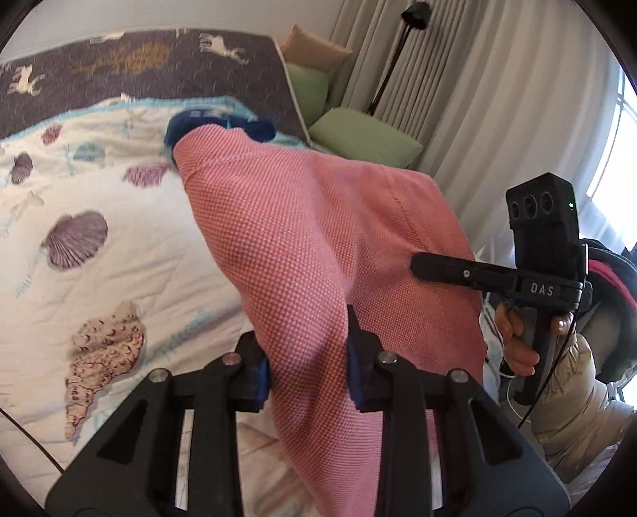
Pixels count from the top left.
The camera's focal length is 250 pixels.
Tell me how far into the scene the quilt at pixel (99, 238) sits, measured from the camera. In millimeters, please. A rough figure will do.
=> Approximately 222mm.
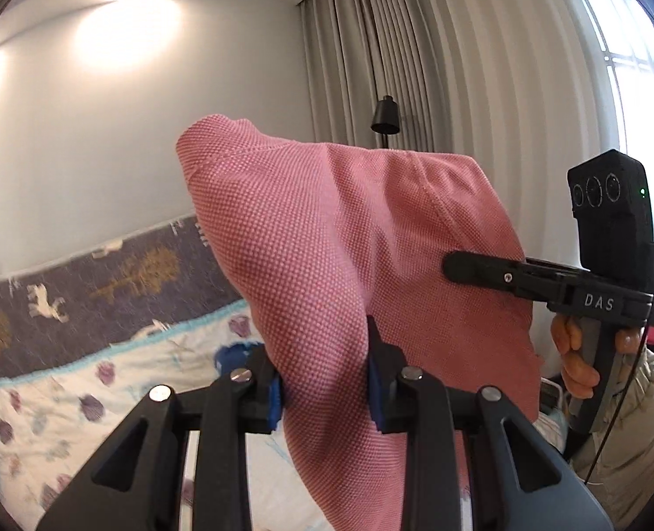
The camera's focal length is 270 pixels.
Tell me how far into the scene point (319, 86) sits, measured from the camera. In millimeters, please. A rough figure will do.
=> Approximately 1431mm.
